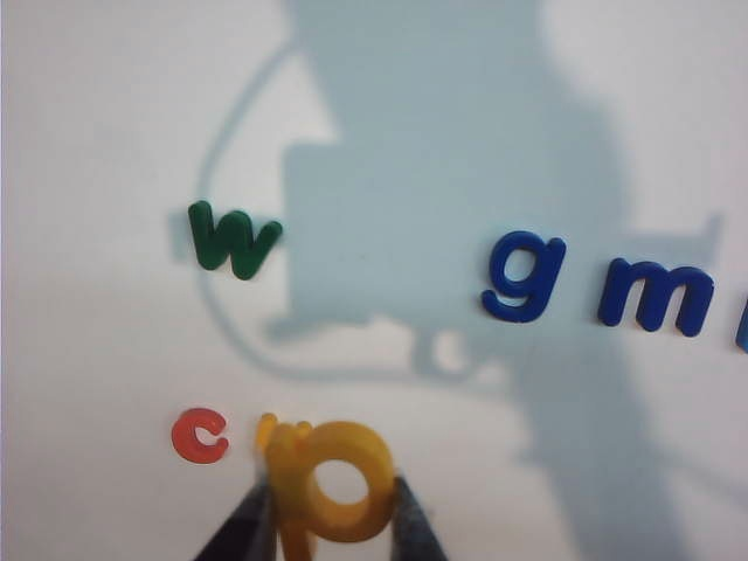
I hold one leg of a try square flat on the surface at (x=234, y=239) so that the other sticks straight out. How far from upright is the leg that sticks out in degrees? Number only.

3

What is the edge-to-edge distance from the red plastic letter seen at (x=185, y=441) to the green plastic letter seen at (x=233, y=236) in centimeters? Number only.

6.3

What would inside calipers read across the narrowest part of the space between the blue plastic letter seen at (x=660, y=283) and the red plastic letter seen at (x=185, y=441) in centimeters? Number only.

15.0

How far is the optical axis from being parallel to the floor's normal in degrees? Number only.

21

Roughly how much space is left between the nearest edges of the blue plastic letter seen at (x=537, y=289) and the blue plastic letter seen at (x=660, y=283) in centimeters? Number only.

1.6

